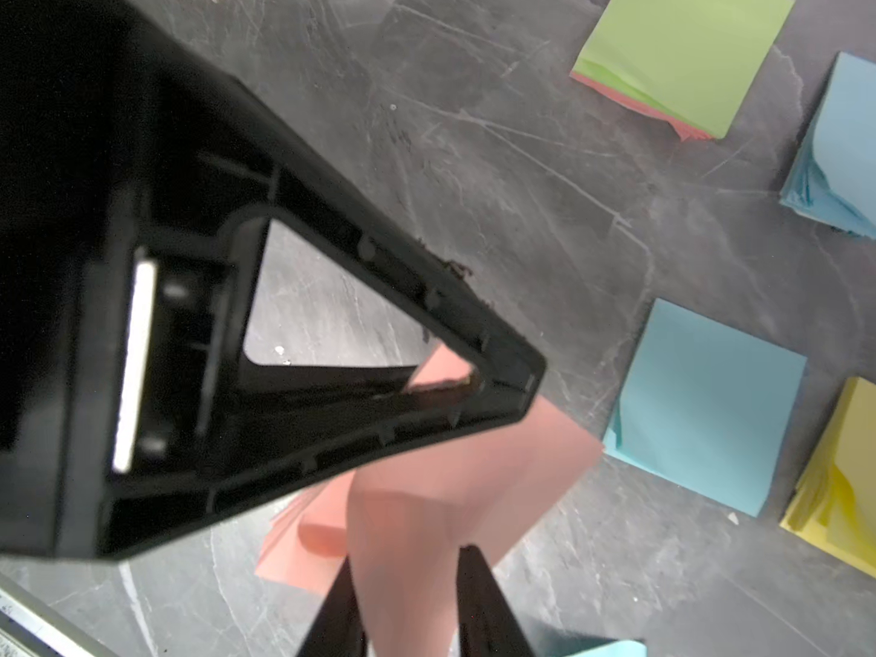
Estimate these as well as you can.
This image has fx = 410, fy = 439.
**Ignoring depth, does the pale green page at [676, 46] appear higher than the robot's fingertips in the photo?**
Yes.

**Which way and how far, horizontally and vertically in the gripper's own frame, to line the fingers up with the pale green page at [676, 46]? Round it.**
Right: 0.13 m and up: 0.12 m.

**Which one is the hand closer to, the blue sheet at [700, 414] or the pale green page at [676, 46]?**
The blue sheet.

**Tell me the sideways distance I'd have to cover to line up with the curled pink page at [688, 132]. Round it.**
Right: 0.13 m.

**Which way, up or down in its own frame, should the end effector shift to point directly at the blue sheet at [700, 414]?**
Down.

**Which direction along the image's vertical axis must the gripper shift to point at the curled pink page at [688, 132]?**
Up.

